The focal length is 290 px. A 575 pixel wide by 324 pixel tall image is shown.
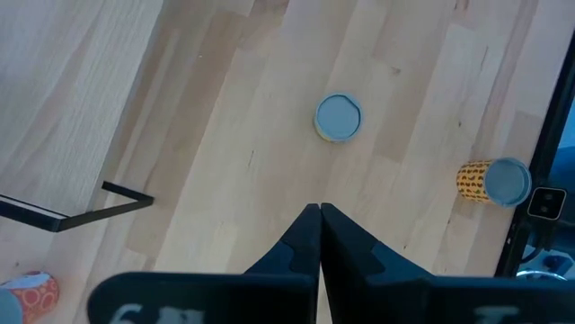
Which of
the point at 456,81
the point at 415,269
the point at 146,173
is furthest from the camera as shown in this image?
the point at 456,81

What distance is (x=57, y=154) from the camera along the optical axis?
0.260 m

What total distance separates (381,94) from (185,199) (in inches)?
12.67

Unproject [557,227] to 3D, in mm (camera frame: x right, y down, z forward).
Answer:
(362, 84, 389)

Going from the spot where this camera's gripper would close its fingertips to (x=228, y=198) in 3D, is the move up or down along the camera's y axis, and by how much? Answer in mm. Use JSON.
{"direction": "down", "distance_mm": 28}

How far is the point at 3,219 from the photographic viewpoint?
15.56 inches

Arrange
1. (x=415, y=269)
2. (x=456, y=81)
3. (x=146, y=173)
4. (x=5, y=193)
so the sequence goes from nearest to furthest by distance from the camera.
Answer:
(x=415, y=269) → (x=5, y=193) → (x=146, y=173) → (x=456, y=81)

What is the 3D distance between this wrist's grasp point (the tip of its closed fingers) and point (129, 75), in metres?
0.244

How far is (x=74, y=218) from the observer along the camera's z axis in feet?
0.799

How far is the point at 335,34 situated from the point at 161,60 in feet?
0.839

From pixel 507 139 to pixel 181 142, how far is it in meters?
0.484

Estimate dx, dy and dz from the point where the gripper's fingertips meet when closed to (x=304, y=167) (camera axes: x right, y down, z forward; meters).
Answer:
(0.010, -0.015, 0.311)

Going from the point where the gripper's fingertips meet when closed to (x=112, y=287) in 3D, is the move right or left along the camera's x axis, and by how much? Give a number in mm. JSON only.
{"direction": "left", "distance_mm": 32}

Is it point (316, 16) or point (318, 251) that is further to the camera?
point (316, 16)

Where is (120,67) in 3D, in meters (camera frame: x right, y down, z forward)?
(-0.156, -0.090, 0.265)

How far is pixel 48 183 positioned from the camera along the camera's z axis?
0.849 feet

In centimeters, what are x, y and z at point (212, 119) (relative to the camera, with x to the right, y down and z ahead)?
(-11.1, -6.5, 41.5)

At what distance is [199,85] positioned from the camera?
0.416m

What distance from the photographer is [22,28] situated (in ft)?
0.857

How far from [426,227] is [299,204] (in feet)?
0.625

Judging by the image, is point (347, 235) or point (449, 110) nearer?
point (347, 235)

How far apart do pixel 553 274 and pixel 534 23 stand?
0.377 metres

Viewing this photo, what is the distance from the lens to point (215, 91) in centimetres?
41.7

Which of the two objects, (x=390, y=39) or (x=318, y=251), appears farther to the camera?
(x=390, y=39)

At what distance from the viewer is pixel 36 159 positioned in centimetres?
25.9

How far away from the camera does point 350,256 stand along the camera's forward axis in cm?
6.7

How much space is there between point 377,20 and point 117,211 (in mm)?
432
